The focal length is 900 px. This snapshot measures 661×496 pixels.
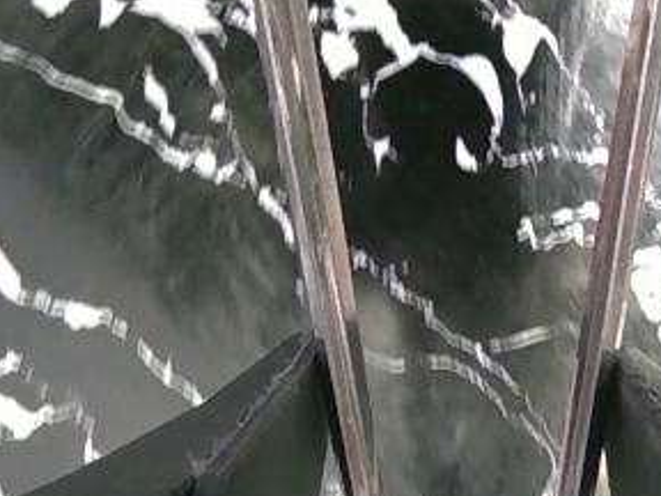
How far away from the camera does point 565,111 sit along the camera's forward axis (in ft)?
0.543

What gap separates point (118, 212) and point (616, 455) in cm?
10.9

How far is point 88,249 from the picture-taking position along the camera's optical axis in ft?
0.624

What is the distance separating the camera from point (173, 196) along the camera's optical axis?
183 mm

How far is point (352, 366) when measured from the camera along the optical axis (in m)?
0.189

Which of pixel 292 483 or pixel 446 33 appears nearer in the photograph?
pixel 292 483

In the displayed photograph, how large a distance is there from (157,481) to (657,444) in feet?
0.178

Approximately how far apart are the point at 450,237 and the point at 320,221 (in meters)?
0.026

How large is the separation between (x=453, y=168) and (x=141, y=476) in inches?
3.97

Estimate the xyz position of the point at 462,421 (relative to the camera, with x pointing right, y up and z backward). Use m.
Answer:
(0.029, -0.037, -0.192)

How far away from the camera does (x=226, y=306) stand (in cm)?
19.0

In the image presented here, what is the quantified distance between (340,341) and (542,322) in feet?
0.138

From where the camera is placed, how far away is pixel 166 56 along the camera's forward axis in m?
0.174

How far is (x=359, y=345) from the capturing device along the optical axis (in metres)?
0.188

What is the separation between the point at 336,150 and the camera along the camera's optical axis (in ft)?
0.574

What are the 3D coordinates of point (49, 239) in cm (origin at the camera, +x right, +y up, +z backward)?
(-5.5, 0.2, -19.1)

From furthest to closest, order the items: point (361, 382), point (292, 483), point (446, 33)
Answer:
1. point (361, 382)
2. point (446, 33)
3. point (292, 483)

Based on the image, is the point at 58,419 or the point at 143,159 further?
the point at 58,419

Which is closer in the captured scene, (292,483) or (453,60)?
(292,483)

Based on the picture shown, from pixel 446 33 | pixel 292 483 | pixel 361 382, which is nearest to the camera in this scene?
pixel 292 483

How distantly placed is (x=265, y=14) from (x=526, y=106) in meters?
0.051

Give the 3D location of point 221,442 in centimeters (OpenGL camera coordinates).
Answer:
(-1.1, -2.1, -9.8)

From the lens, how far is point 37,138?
0.602 ft
